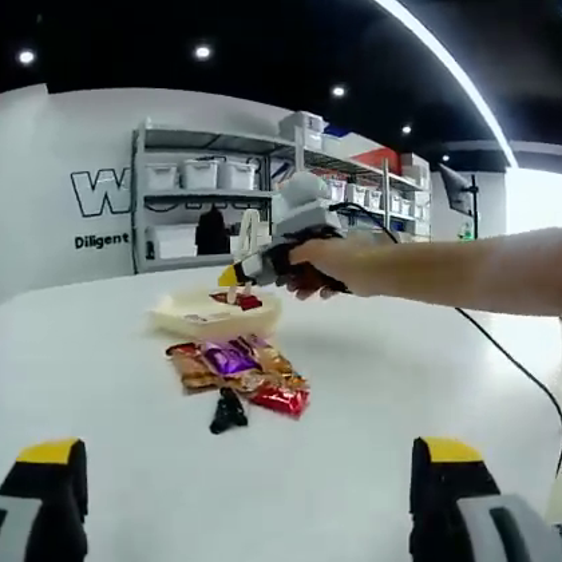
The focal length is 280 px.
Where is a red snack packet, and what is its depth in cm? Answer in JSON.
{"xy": [284, 399], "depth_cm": 22.3}
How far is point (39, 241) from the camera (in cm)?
194.2
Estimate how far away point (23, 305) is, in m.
0.632
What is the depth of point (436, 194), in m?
3.967
